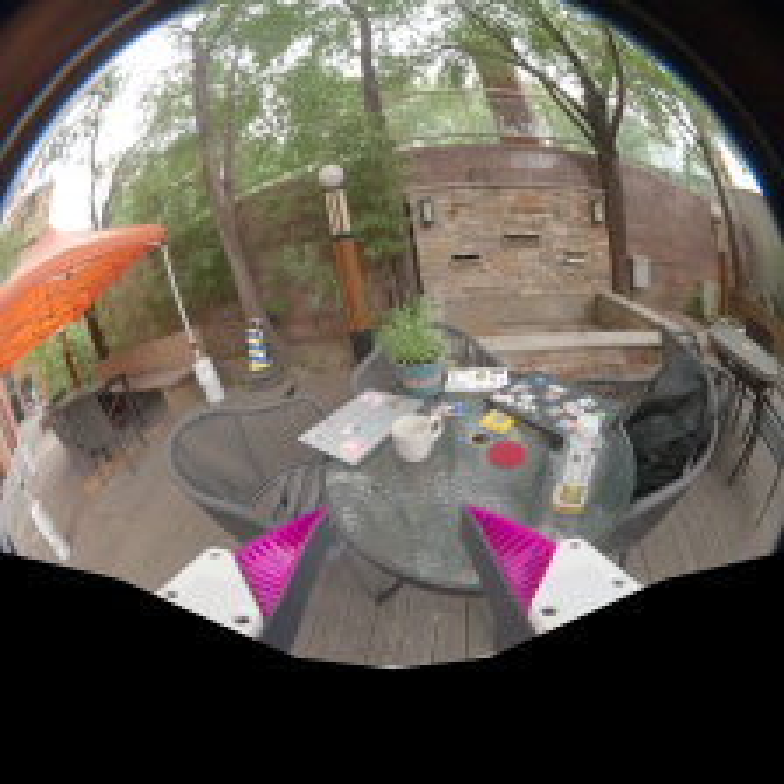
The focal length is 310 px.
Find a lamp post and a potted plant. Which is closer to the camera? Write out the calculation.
Lamp post: at (344, 250), depth ≈ 255.7 cm
Potted plant: at (411, 348), depth ≈ 90.9 cm
Depths: 90.9 < 255.7
Closer: potted plant
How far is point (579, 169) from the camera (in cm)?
230.8
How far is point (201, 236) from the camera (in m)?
2.75
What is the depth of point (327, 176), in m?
2.18
